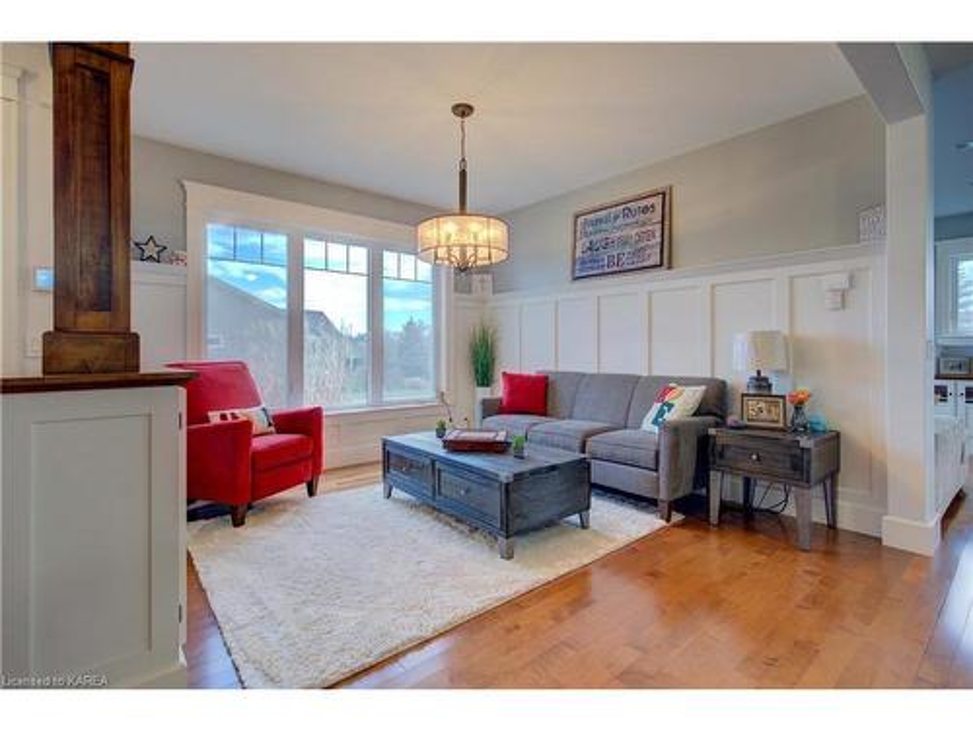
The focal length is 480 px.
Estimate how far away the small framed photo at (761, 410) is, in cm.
301.6
